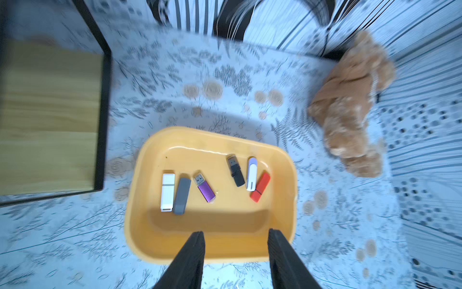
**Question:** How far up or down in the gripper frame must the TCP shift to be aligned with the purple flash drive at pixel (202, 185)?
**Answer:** Down 3.8 in.

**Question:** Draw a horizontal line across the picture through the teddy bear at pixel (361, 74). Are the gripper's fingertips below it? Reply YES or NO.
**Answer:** YES.

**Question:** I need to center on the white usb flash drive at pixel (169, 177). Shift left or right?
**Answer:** Left.

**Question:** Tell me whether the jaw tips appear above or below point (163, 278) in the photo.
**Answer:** Above.

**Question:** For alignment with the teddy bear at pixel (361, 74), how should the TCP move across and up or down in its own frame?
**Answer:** Right 11.1 in; up 2.2 in.

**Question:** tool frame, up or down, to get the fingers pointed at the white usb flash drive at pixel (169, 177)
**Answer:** Down.

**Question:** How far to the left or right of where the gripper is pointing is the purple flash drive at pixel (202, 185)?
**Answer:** Left 2.0 in.

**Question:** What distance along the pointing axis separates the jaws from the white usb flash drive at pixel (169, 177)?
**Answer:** 5.9 in.

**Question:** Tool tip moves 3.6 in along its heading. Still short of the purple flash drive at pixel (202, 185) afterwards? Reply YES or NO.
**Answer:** YES.

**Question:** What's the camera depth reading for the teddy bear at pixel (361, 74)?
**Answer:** 13.8 in.

